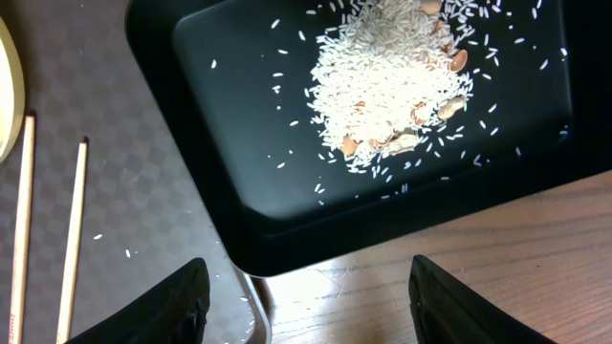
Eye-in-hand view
Is the chopsticks located at <23, 220> within a radius of 58 centimetres around the gripper fingertips?
a. No
b. Yes
b.
What distance along the pointing axis separates the jaws from the black tray located at <239, 143>?
a. 6.7 centimetres
b. 13.8 centimetres
b.
The black tray located at <239, 143> — left of the gripper or not?
a. No
b. Yes
b.
